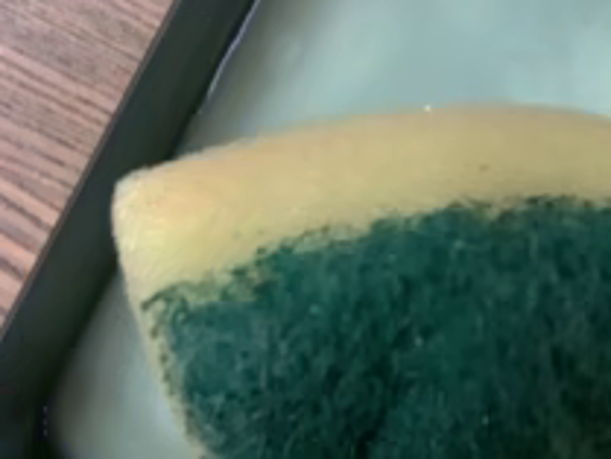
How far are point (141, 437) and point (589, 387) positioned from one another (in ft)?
0.510

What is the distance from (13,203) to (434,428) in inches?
6.12

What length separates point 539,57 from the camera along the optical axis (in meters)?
0.201

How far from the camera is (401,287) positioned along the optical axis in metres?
0.072

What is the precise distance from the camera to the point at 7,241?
0.212m

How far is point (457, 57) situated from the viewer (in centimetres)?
20.1

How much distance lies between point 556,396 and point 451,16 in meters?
0.140

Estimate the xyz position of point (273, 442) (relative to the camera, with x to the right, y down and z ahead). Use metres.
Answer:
(-0.002, 0.017, 0.075)

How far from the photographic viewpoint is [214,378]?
7.4 centimetres

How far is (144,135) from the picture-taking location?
0.181 m

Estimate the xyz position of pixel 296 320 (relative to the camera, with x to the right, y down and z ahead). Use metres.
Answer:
(0.000, 0.007, 0.072)

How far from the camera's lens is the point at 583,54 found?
0.657 feet

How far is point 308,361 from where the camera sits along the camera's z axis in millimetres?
73

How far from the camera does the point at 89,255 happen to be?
7.55 inches

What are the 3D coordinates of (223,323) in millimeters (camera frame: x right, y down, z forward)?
(-6, 7, 72)

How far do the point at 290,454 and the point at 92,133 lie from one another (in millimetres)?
145

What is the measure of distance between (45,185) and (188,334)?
145 millimetres
